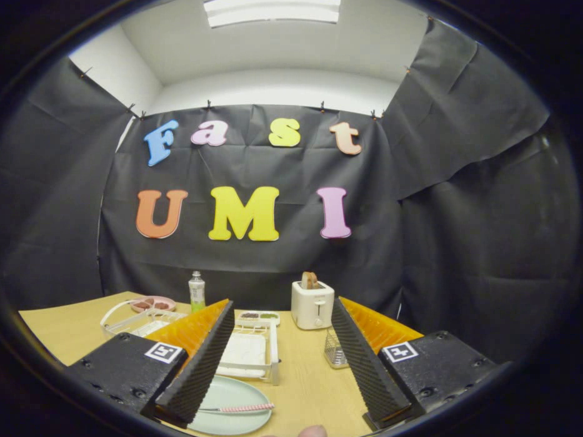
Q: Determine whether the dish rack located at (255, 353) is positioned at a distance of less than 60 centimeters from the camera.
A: Yes.
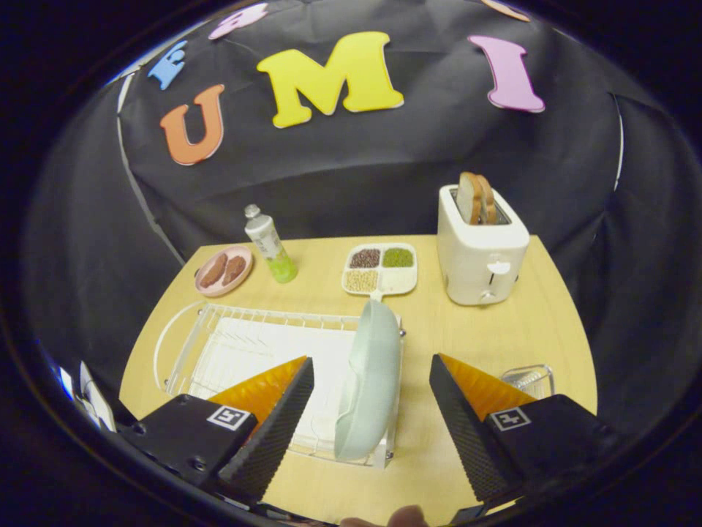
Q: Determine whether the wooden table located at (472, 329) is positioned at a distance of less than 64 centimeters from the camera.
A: Yes.
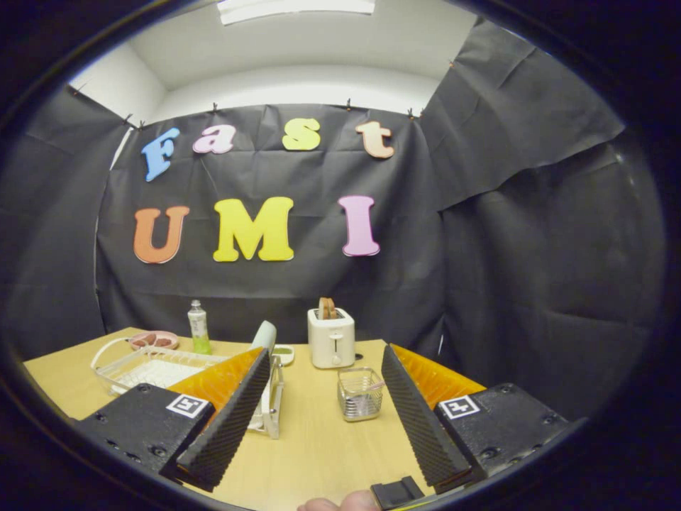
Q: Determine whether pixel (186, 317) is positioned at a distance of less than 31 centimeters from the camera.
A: No.
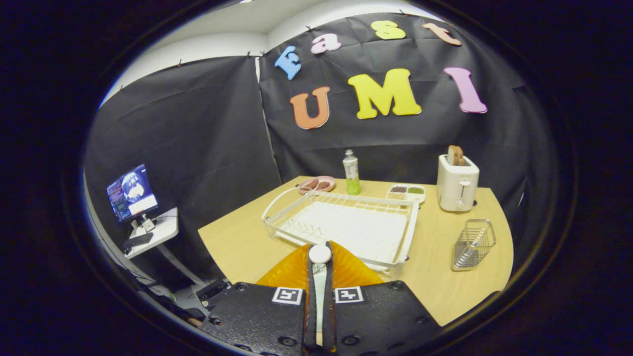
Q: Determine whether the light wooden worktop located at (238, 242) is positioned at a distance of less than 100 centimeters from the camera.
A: Yes.
